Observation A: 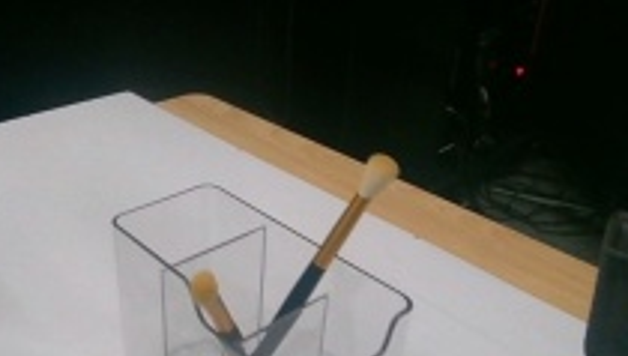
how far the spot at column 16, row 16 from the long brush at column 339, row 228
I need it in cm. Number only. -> 90.7
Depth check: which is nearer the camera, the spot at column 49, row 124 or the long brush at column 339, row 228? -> long brush at column 339, row 228
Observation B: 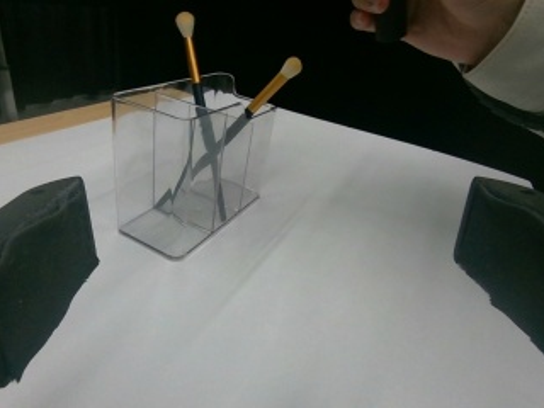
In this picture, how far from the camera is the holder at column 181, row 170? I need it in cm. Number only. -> 22.5
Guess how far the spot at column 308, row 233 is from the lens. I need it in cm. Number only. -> 31.0
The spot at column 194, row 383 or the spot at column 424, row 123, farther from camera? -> spot at column 424, row 123
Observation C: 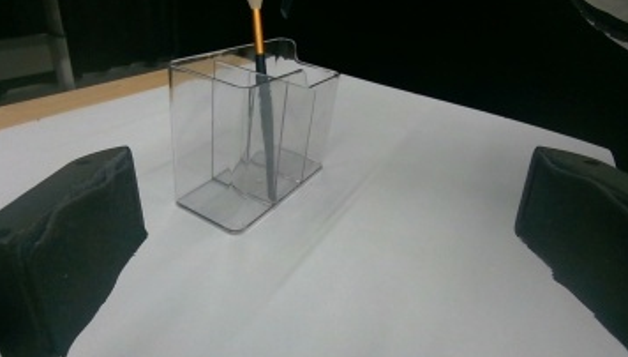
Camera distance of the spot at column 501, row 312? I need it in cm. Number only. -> 23.0
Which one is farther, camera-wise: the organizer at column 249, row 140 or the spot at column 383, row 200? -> spot at column 383, row 200
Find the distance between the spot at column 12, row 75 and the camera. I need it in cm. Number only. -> 150.9
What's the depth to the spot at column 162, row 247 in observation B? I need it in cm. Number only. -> 25.6
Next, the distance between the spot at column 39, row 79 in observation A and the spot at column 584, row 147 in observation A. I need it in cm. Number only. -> 150.5
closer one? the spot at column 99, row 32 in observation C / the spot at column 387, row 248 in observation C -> spot at column 387, row 248 in observation C
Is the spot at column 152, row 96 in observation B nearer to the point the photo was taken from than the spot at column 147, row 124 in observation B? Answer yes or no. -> no
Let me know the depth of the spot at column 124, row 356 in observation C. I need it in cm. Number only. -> 17.3
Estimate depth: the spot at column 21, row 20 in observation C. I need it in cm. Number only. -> 164.0
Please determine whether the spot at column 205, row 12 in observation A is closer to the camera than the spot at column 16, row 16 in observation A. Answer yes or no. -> no
